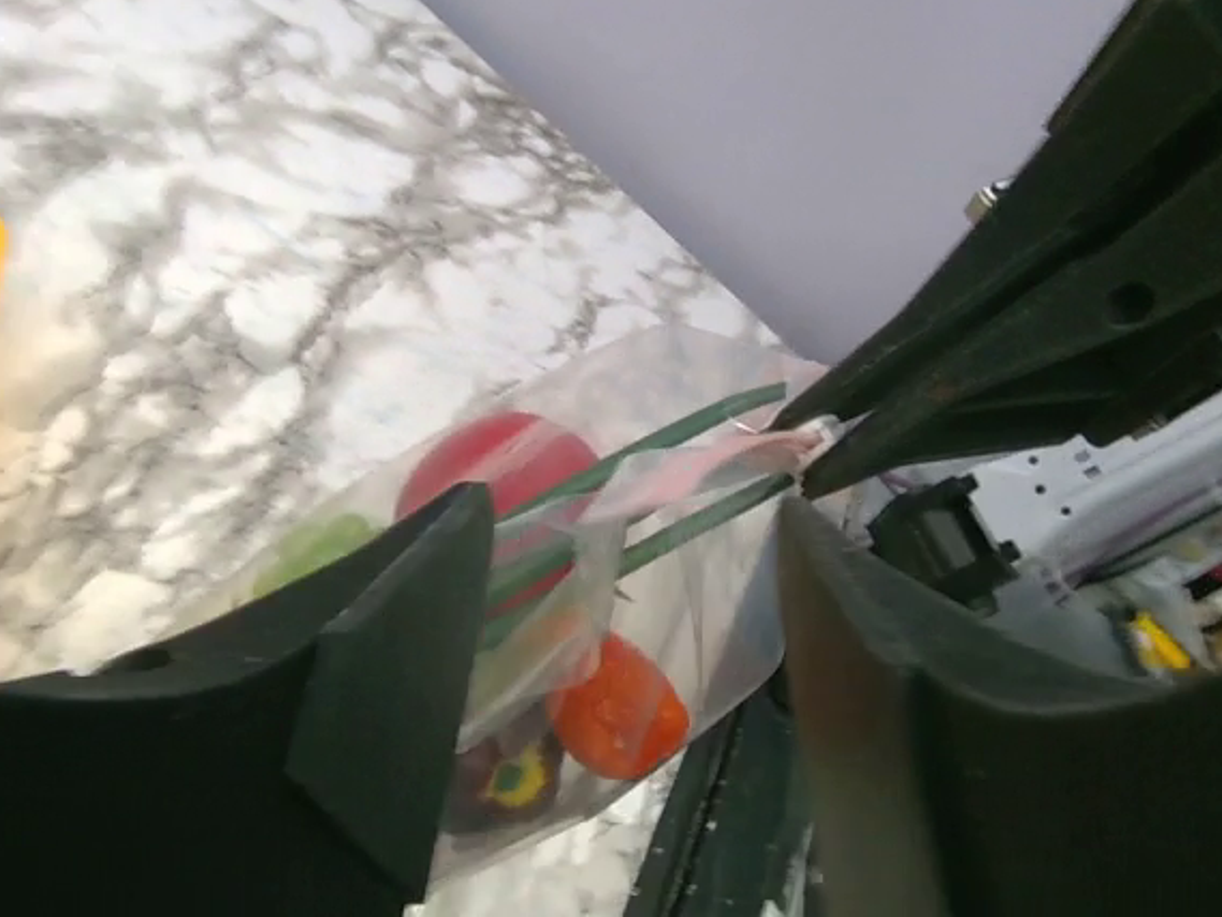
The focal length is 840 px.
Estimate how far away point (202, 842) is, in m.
0.06
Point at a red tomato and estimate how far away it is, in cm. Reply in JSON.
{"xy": [621, 722], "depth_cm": 23.6}
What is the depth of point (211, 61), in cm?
54.8
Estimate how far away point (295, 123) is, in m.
0.56
